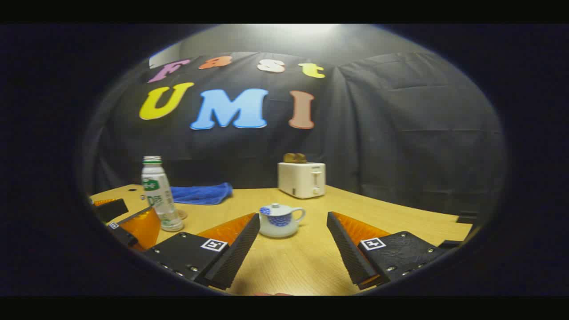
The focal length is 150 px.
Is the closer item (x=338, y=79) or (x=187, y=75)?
(x=187, y=75)

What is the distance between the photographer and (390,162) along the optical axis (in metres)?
0.595

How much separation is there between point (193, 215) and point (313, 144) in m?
0.700

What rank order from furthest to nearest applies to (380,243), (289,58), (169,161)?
(289,58) > (169,161) > (380,243)

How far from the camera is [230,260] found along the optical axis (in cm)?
6.3

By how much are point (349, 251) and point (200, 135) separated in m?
0.744

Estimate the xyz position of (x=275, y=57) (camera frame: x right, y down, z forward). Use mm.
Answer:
(-74, -912, 788)

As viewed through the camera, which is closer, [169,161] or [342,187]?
[169,161]

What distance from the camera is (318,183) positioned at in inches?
20.63

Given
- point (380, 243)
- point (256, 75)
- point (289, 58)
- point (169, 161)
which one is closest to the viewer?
point (380, 243)

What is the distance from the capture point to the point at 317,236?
0.819 feet

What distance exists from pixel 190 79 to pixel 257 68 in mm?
444

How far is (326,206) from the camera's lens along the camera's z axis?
435 mm

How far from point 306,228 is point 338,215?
0.620 feet

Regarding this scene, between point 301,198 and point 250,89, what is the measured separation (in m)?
0.694

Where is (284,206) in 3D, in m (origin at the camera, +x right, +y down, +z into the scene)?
(-0.002, 0.098, 0.275)

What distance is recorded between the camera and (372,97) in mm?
663

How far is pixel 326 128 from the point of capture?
0.814m

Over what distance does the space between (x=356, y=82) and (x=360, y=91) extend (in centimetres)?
10.3

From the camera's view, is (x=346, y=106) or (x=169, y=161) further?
(x=346, y=106)

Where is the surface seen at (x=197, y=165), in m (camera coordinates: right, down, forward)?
(-0.445, 0.011, 0.615)

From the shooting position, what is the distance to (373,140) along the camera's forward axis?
67.0 centimetres

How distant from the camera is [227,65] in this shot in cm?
67.8
